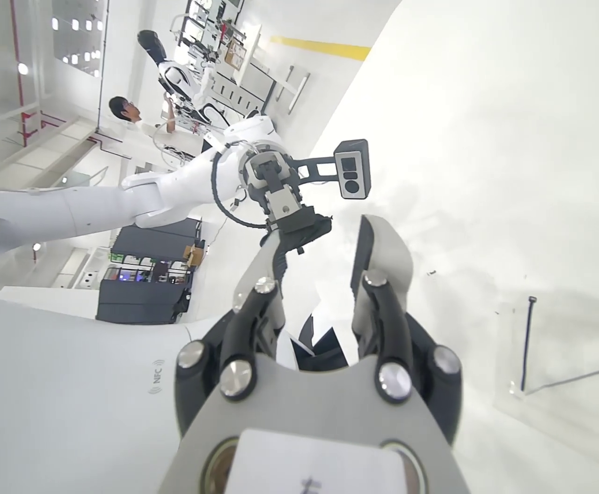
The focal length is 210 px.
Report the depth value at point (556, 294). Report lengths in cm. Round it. around 20 centimeters
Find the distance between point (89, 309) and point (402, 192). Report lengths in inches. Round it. around 209 inches
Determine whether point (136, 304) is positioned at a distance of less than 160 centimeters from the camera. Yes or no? no
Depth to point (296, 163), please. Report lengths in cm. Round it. around 29 centimeters
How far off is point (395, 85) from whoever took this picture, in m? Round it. around 0.42 meters
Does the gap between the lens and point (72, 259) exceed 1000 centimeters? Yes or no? no
